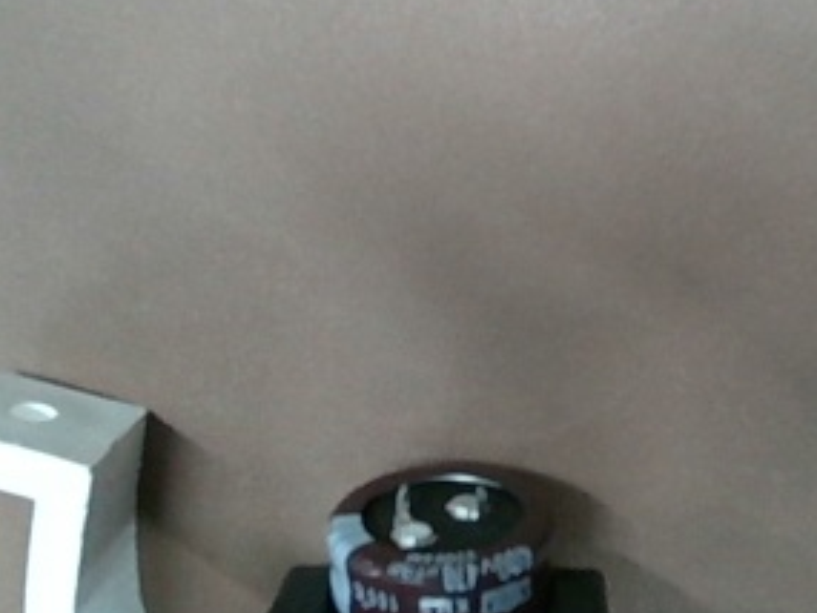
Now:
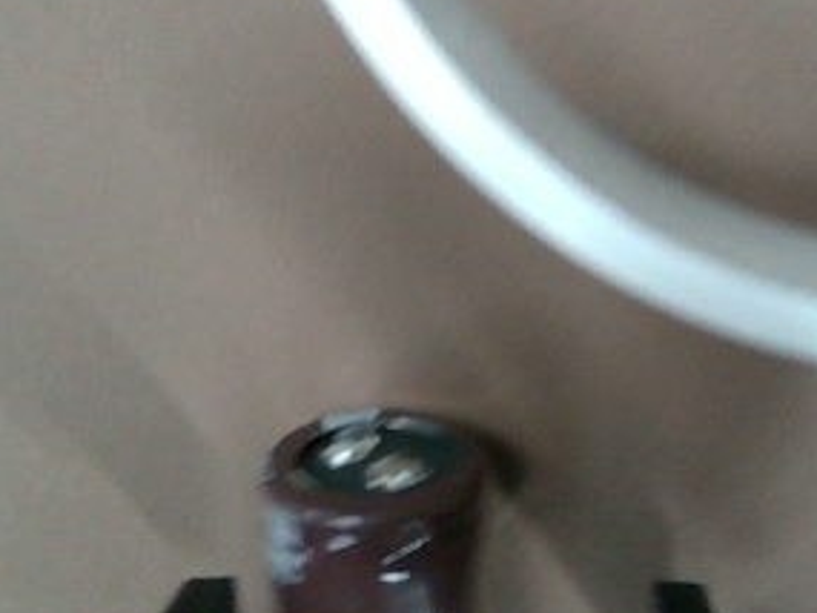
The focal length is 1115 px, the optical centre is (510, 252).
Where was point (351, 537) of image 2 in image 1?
moved
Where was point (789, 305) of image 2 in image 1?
out of view
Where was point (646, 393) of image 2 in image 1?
out of view
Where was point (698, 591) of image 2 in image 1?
on the gripper
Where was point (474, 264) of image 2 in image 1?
out of view
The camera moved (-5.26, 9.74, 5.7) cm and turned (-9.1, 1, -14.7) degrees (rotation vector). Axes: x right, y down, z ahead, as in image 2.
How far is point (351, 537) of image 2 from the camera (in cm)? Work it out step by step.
Match in image 1: it moved, so can't triangulate
Depth by eye ≈ 14.0 cm
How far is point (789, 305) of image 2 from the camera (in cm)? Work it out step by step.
Match in image 1: out of view, so can't triangulate
Depth by eye ≈ 12.0 cm
